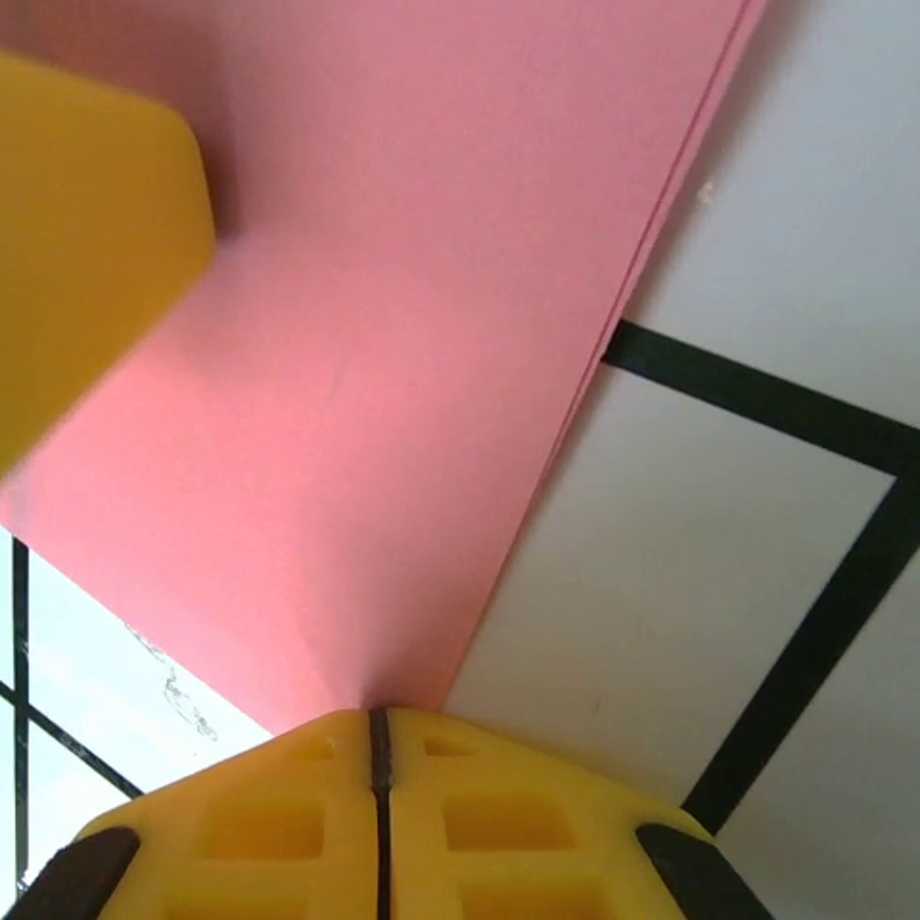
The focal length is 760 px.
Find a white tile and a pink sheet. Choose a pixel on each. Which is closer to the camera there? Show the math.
White tile: pixel (690, 528), depth ≈ 6.6 cm
Pink sheet: pixel (290, 489), depth ≈ 8.7 cm
Comparison: 6.6 < 8.7
Answer: white tile
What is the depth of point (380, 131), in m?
0.067
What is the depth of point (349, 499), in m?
0.083
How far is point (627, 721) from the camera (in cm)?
7.5
